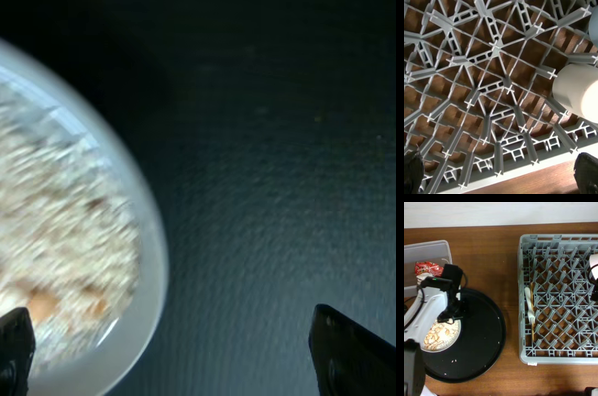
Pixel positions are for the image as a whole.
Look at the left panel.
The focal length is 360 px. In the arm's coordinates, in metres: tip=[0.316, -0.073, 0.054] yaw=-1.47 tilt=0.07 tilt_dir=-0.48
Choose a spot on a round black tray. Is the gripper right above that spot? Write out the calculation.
Round black tray: at (318, 165)
Going straight down, the gripper lands at: (167, 222)
Error right in the image ≈ 0.061 m
Error up in the image ≈ 0.025 m
Image right, in the arm's axes = (cos(yaw), sin(yaw)) = (cos(-1.47), sin(-1.47)) = (0.101, -0.995)
Image up, in the arm's axes = (-sin(yaw), cos(yaw)) = (0.995, 0.101)
Move = error right × image right + error up × image up = 0.061 × (0.101, -0.995) + 0.025 × (0.995, 0.101) = (0.031, -0.058) m
Target = tip + move = (0.316, -0.073) + (0.031, -0.058) = (0.347, -0.131) m
Distance to move = √(0.031² + (-0.058)²) = 0.066 m
Lined up (within 0.02 m)? 0.066 ≥ 0.02, so no
